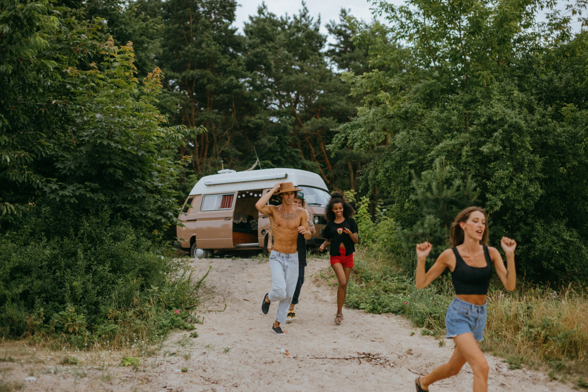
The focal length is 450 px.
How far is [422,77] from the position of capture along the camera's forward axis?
13.8 metres

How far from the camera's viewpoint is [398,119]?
13776 millimetres

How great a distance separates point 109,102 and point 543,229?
10.3 meters

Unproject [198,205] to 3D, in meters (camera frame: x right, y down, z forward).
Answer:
(-3.07, 0.31, 14.47)

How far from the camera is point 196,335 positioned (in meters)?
5.93

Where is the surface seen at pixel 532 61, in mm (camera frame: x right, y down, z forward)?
(6697, -3787, 12630)

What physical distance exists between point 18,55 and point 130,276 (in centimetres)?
321

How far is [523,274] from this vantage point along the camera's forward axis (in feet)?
38.8

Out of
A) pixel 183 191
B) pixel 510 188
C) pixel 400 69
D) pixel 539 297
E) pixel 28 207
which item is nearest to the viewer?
pixel 28 207

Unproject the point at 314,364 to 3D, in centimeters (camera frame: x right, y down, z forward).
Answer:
(23, 192, 510)

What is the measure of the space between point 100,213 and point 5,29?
2.78 meters

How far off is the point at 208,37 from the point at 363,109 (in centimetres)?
1432

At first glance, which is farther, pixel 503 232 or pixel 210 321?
pixel 503 232

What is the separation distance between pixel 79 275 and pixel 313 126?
22173 millimetres

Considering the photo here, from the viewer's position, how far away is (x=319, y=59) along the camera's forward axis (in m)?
30.2

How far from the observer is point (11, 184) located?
6664 mm

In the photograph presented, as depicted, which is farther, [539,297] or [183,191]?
[183,191]

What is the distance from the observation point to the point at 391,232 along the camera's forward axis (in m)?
12.8

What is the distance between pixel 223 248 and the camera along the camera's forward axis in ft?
45.3

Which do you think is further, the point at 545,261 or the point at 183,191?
the point at 183,191

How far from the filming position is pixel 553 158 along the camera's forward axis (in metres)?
11.3

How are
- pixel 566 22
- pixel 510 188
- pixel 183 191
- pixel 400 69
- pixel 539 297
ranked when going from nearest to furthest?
pixel 539 297 < pixel 510 188 < pixel 566 22 < pixel 400 69 < pixel 183 191

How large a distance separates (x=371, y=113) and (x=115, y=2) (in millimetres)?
12540
